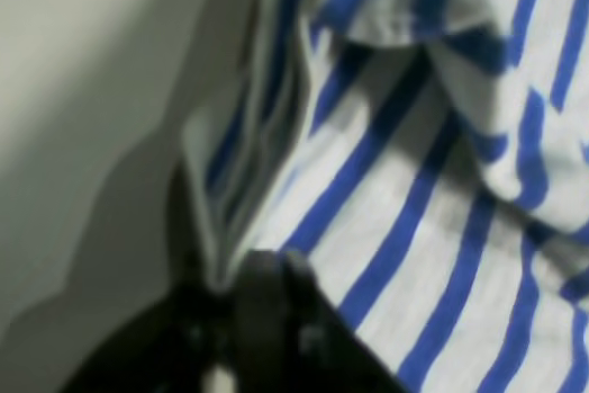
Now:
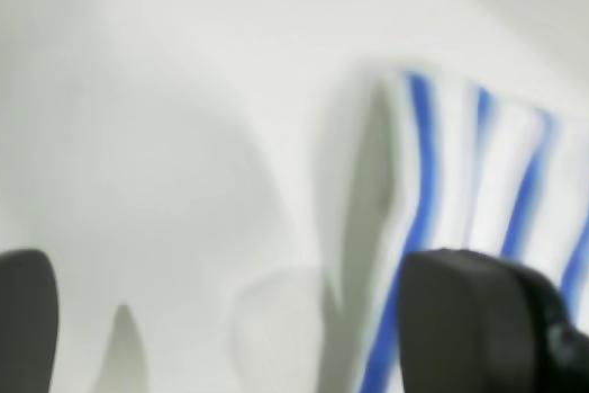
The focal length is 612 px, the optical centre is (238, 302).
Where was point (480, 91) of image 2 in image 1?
out of view
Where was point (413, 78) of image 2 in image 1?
out of view
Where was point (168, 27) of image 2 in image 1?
out of view
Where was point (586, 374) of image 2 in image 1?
on the gripper
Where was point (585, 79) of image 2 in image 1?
out of view
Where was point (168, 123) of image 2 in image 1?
out of view
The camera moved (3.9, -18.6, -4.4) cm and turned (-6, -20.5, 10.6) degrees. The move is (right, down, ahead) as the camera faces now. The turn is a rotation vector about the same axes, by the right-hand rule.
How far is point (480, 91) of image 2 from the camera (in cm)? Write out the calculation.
Match in image 1: out of view, so can't triangulate
Depth ~ 16.1 cm
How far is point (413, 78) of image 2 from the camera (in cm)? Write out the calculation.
Match in image 1: out of view, so can't triangulate
Depth ~ 16.2 cm
